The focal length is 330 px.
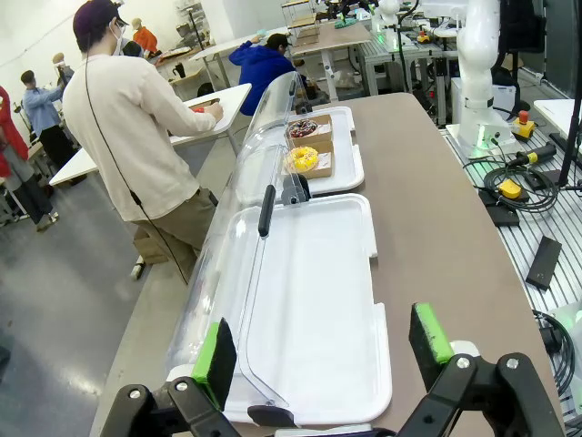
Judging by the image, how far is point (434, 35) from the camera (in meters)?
2.035

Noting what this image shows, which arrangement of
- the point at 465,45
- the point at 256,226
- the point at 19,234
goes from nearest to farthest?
the point at 256,226
the point at 465,45
the point at 19,234

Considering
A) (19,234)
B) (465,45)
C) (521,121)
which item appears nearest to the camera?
(465,45)

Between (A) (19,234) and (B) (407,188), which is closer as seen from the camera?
(B) (407,188)

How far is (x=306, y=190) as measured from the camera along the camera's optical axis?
707 millimetres

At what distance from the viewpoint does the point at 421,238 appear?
585 mm

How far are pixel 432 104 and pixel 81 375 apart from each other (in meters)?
3.211

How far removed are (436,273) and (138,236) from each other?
6.286 feet

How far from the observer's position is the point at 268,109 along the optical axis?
0.736 meters

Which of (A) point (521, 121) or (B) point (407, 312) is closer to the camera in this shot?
(B) point (407, 312)

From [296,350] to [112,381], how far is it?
5.015 ft

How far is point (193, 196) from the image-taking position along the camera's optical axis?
1065 millimetres

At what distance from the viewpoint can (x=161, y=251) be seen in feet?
6.662

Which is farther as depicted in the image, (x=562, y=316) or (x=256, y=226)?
(x=562, y=316)

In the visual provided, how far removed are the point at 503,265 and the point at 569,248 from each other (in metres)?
0.339

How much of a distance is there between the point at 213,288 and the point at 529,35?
120.91 inches

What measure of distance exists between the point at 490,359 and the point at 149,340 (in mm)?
1698

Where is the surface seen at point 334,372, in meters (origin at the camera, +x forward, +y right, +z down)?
(0.432, 0.063, 0.212)

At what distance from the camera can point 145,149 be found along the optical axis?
0.904 meters

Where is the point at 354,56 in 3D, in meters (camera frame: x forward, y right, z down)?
(3.652, 0.788, -2.037)

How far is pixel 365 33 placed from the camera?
2.166 metres

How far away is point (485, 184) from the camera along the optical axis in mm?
833

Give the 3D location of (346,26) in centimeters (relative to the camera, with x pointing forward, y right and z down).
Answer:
(246.5, 48.9, -168.5)
